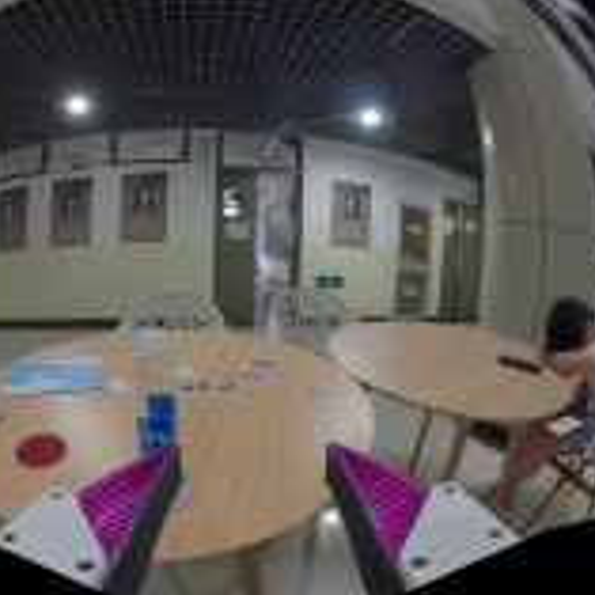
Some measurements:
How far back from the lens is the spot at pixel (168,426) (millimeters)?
~306mm
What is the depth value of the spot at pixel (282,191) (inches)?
~176.5in
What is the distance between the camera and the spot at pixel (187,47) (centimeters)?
~174.8cm
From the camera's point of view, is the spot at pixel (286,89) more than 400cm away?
no
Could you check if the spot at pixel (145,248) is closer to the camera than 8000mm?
yes
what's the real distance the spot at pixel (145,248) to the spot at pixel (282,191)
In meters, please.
~2.002m
